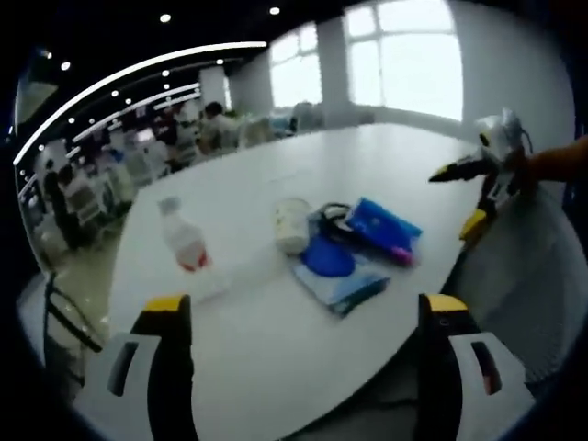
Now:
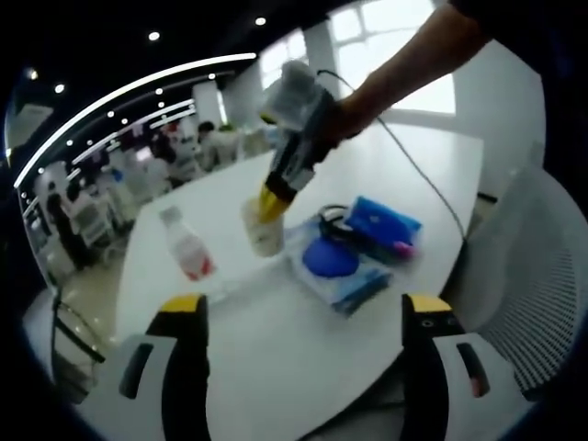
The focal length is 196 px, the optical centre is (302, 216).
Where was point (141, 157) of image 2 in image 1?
[142, 138]
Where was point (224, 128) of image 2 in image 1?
[228, 114]
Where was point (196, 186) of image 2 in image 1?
[196, 172]
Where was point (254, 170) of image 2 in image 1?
[256, 159]
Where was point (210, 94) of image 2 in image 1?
[217, 79]
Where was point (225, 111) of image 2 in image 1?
[230, 97]
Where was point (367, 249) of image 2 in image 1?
[366, 251]
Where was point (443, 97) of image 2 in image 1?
[451, 103]
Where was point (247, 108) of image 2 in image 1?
[253, 96]
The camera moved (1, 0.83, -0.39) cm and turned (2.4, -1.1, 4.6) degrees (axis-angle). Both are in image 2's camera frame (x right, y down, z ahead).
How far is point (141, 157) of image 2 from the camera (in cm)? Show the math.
Match in image 1: (142, 138)
Lens distortion: too large to triangulate
Estimated depth ≈ 216.6 cm
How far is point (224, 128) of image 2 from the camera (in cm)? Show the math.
Match in image 1: (228, 114)
Lens distortion: too large to triangulate
Estimated depth ≈ 319.4 cm
